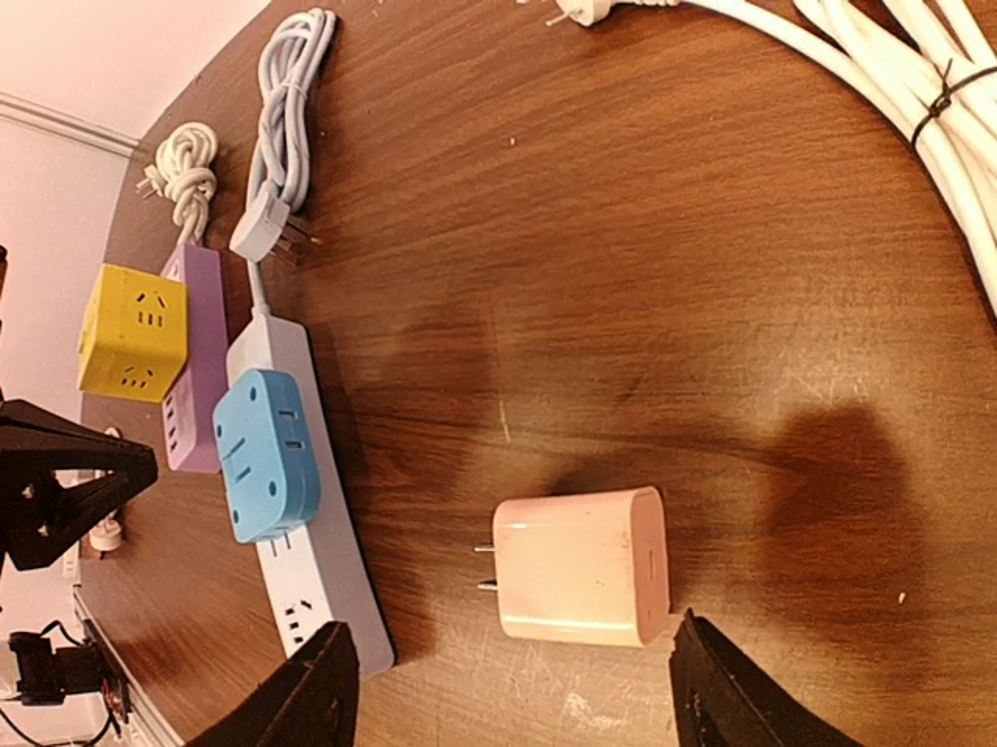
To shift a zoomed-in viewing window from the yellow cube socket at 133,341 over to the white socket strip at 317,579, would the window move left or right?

Right.

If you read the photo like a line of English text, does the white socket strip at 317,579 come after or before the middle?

Before.

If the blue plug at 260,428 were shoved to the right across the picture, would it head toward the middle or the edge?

The middle.

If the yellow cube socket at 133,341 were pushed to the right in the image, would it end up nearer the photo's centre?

Yes.

